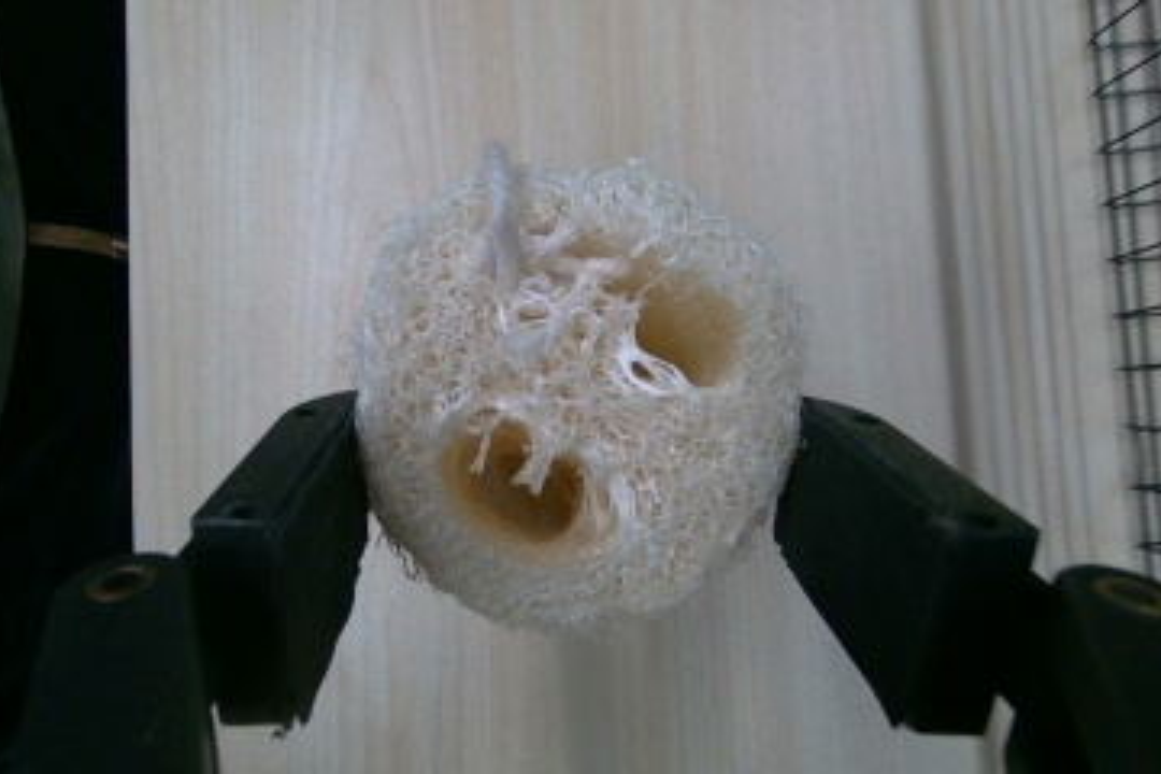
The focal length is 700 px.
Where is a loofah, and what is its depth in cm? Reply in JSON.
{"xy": [578, 353], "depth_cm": 8.3}
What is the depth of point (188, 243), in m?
0.185
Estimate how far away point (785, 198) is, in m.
0.173
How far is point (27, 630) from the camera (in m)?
0.278
